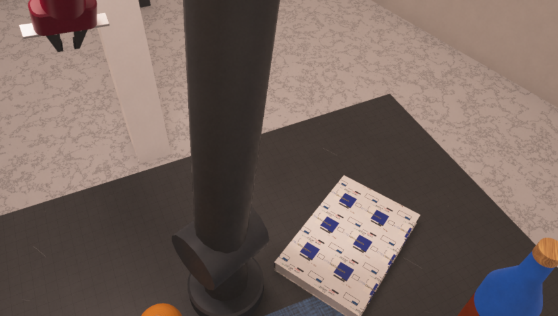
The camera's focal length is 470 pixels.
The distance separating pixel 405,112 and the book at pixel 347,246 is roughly 44.0 centimetres.
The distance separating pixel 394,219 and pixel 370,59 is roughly 209.7 centimetres.
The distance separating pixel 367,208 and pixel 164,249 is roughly 39.3 centimetres.
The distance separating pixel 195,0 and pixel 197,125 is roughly 14.0 centimetres.
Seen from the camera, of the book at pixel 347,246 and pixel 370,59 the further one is pixel 370,59.
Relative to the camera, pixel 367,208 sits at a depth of 90.5 centimetres.
